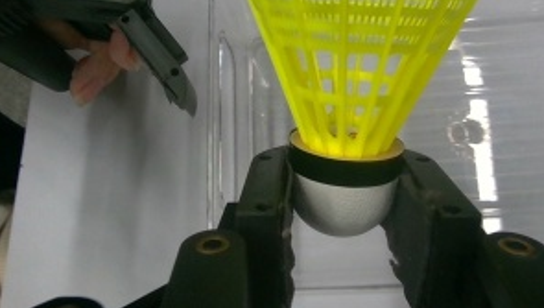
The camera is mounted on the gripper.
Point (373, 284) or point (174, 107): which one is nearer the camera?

point (373, 284)

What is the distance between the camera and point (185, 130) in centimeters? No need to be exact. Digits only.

26

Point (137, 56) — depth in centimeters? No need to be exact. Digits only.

19

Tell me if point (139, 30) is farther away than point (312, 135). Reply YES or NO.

YES

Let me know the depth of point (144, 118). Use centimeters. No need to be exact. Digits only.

27

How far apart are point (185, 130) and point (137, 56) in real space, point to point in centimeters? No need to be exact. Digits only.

8

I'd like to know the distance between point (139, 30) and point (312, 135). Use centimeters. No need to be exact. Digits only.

10

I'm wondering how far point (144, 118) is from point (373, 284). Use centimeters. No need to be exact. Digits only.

18

